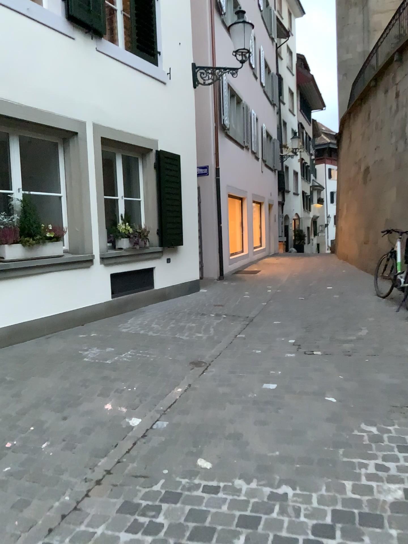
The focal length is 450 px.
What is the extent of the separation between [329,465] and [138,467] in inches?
40.0

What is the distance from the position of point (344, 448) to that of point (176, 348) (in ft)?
7.99

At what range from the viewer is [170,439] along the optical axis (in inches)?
108

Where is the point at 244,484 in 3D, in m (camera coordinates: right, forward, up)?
(0.20, 2.22, -1.08)

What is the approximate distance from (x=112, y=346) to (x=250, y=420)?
2166 millimetres

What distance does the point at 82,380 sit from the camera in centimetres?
373

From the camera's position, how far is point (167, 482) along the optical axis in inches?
90.4

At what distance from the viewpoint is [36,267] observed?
16.3 feet

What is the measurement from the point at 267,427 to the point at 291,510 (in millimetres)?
830

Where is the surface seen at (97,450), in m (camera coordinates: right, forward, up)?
(-0.62, 2.65, -1.09)

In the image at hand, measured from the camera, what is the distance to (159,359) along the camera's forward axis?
4324 millimetres

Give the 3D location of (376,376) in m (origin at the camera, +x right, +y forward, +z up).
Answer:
(1.36, 3.53, -0.86)

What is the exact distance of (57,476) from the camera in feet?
7.87

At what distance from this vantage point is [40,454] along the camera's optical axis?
2605mm

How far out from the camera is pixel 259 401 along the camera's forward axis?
323cm

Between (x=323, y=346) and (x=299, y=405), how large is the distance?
1462mm

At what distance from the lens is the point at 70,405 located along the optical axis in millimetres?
3242
